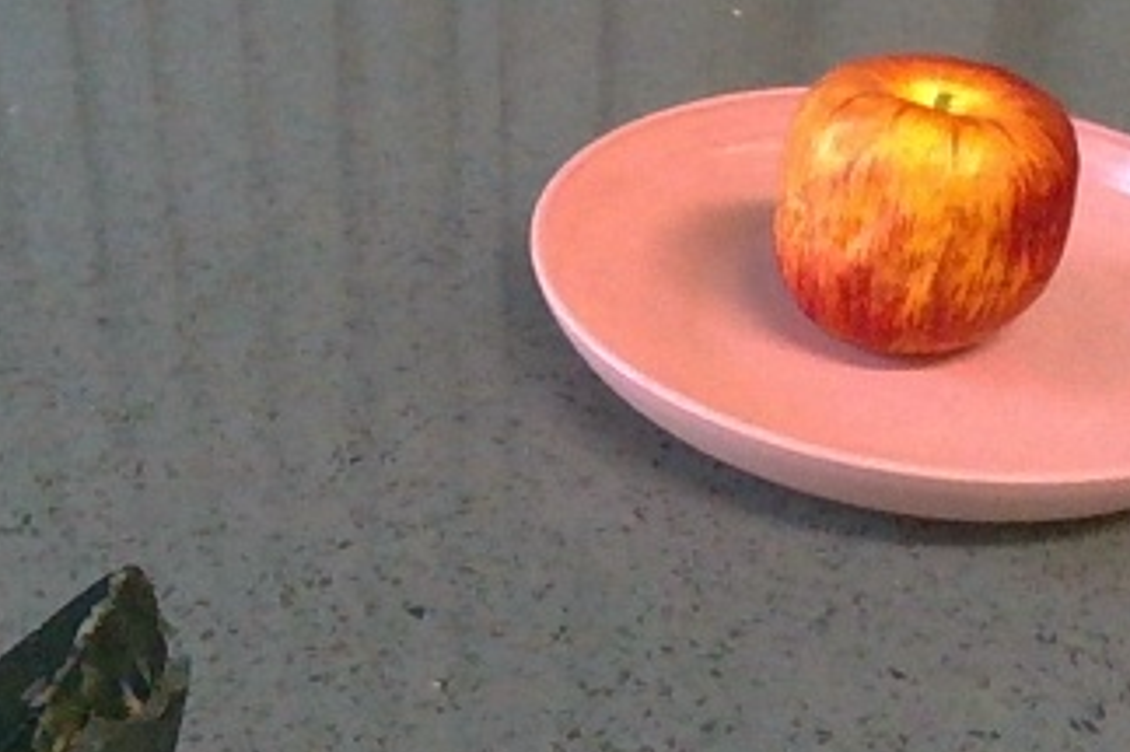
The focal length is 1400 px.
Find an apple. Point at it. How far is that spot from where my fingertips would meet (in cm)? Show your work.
Where the fingertips would meet: at (723, 586), depth ≈ 10.2 cm
Apple: at (925, 204), depth ≈ 30.2 cm
Ahead = object depth − fingertip depth = 30.2 − 10.2 = 20.0 cm
Right of the fingertips ≈ 6.1 cm
Down from the fingertips ≈ -4.0 cm
Distance = √(ahead² + right² + down²) = √(20.0² + 6.1² + (-4.0)²) = 21.3 cm
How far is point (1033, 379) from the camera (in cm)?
33.6
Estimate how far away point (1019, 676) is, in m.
0.255
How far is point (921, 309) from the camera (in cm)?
31.5
